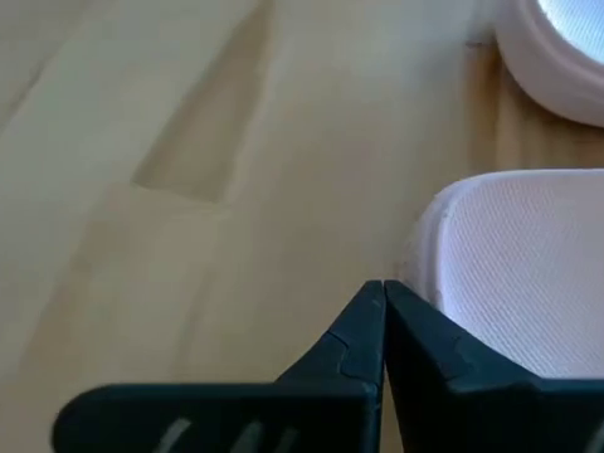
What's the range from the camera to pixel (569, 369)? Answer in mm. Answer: ~109 mm.
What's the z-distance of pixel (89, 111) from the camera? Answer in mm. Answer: ~154 mm.
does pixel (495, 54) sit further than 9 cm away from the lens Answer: Yes.
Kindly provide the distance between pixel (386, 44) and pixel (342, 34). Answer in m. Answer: ~0.019 m.
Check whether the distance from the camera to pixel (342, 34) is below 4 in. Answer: No.
